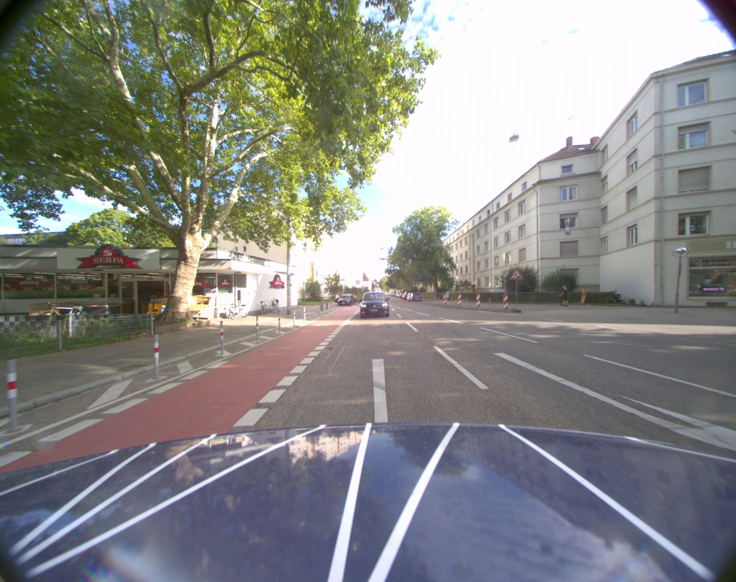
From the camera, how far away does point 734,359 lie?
19.2 ft

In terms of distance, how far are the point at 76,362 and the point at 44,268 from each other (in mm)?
10059

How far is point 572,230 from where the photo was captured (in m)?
27.8

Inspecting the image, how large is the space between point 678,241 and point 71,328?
33907 mm

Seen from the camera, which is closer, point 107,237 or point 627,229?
point 627,229

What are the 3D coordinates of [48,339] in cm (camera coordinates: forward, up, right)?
(820, -144, -1019)

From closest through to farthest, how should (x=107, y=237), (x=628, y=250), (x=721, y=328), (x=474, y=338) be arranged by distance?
(x=474, y=338) < (x=721, y=328) < (x=628, y=250) < (x=107, y=237)

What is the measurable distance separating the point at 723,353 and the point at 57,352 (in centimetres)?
1811

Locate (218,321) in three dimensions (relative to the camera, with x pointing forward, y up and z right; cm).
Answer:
(1555, -168, -906)

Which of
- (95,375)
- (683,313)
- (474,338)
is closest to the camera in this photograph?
(95,375)

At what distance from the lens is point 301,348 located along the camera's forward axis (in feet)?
27.2

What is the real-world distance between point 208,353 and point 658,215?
28678 millimetres

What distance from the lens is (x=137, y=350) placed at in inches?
318

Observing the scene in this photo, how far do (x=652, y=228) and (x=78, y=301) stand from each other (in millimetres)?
37417

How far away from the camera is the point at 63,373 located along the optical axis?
593 centimetres

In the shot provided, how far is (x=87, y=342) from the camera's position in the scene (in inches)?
328

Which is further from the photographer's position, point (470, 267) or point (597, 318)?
point (470, 267)

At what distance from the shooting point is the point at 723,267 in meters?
17.4

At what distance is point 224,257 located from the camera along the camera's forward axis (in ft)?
53.1

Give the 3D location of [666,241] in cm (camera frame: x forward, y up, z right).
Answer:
(1834, 373, 2109)

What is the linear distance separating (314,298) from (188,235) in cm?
3139

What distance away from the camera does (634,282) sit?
69.0 feet

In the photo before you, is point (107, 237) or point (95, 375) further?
point (107, 237)
